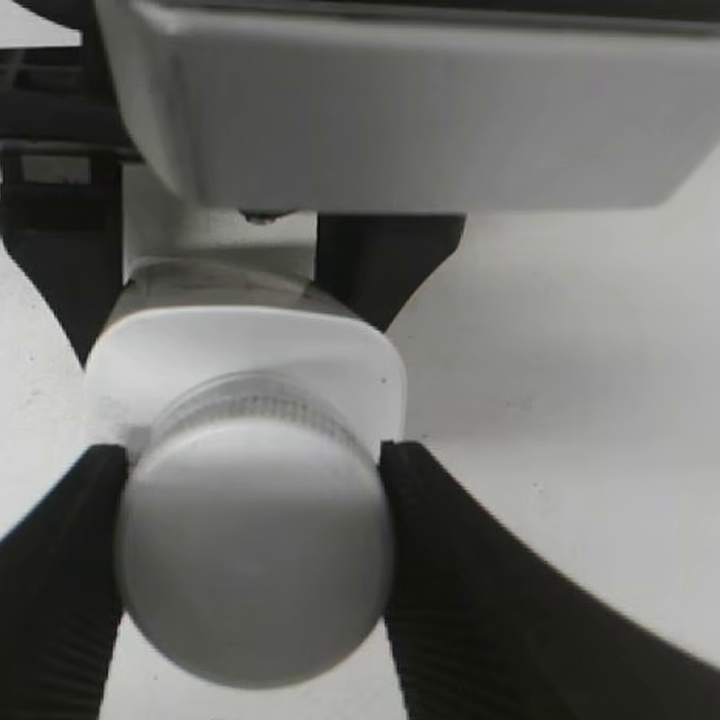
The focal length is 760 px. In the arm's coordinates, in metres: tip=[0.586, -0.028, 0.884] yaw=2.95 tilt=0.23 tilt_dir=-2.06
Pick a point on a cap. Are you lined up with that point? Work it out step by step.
Cap: at (257, 570)
Where the gripper would land: (256, 502)
Error right in the picture ≈ -0.002 m
Error up in the picture ≈ 0.001 m
Picture right, in the arm's axes = (cos(yaw), sin(yaw)) = (cos(2.95), sin(2.95)) = (-0.982, 0.190)
Picture up, in the arm's axes = (-sin(yaw), cos(yaw)) = (-0.190, -0.982)
Move = error right × picture right + error up × picture up = -0.002 × (-0.982, 0.190) + 0.001 × (-0.190, -0.982) = (0.002, -0.001) m
Goal = tip + move = (0.586, -0.028) + (0.002, -0.001) = (0.588, -0.029) m
Length of the move = √(0.002² + (-0.001)²) = 0.002 m
Lined up (within 0.02 m)? 0.002 < 0.02, so yes
